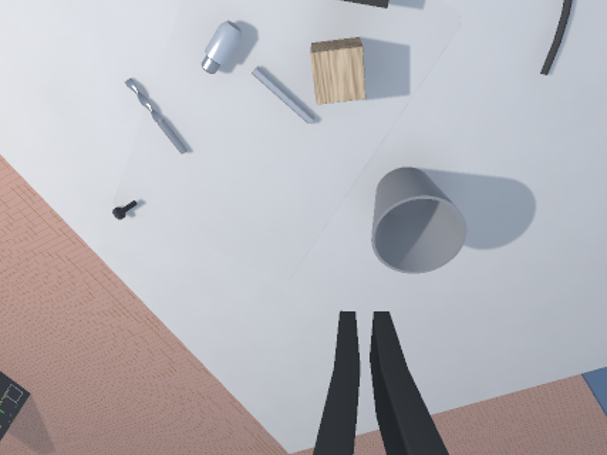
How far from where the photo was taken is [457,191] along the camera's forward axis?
0.476m

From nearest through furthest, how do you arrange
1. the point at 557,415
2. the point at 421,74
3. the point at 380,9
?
the point at 380,9
the point at 421,74
the point at 557,415

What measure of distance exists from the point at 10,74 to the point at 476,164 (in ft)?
1.534

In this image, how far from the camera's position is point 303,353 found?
0.626m

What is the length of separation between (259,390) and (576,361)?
0.460m

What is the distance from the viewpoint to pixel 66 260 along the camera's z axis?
156.9cm

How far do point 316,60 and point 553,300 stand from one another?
431 mm

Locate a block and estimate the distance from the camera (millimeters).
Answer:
(339, 70), 369 millimeters

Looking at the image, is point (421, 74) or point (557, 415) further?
point (557, 415)

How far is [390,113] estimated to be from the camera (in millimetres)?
431

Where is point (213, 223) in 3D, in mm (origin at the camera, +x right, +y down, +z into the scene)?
(-103, -4, 510)

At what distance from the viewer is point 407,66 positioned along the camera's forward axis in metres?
0.406

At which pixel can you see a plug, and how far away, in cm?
[221, 46], 38.3 cm

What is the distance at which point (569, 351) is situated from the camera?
0.608 metres

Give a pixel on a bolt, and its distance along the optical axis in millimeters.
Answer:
(121, 211), 493 millimeters

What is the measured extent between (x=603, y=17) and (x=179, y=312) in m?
0.558

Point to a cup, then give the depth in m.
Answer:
[415, 223], 0.477 m

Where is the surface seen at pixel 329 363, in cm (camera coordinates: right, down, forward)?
(3.7, 19.5, 63.6)

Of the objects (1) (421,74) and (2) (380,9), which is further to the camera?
(1) (421,74)

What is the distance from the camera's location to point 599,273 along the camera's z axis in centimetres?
53.2

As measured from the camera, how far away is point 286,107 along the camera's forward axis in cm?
43.2
